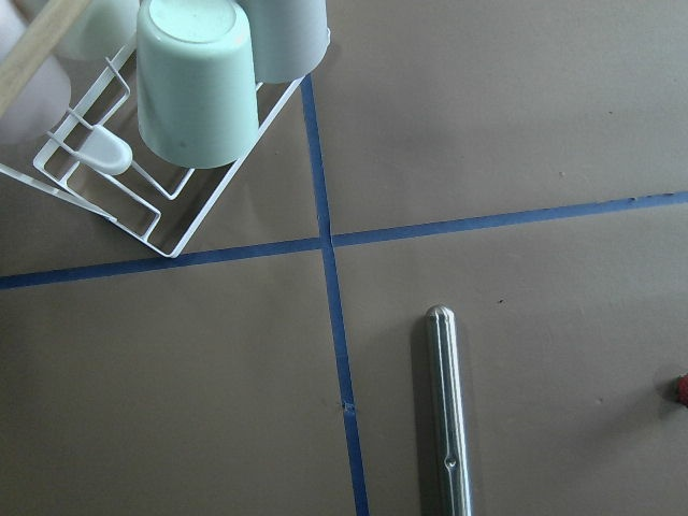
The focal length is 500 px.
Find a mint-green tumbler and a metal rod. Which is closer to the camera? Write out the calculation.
Mint-green tumbler: pixel (195, 54), depth ≈ 25.4 cm
Metal rod: pixel (455, 473), depth ≈ 37.9 cm
Depths: 25.4 < 37.9
Answer: mint-green tumbler
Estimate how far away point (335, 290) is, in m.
0.404
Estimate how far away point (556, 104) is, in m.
0.429
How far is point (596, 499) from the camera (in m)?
0.402
